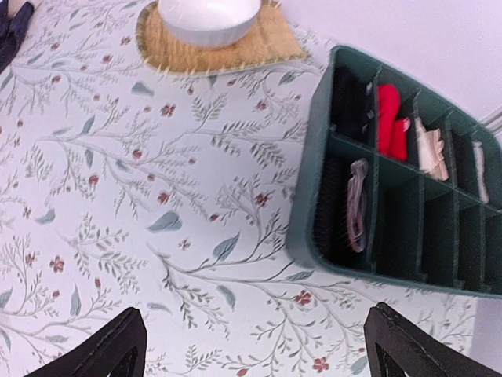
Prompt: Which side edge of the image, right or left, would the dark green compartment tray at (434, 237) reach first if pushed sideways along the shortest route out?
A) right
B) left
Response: A

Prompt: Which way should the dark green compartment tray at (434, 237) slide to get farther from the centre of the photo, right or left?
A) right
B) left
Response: A

